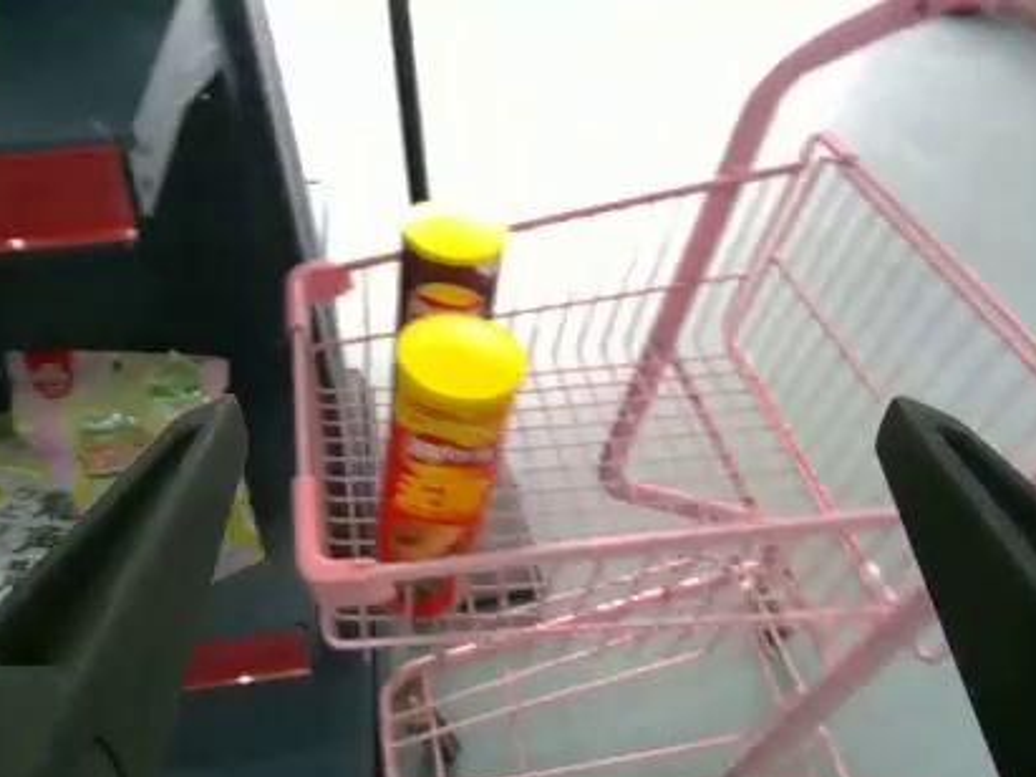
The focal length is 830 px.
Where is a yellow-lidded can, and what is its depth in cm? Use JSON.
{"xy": [460, 354], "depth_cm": 43.0}
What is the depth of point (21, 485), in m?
0.75
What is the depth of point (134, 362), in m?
0.61
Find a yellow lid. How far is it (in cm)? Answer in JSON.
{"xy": [449, 238], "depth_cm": 52.1}
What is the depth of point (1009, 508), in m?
0.10
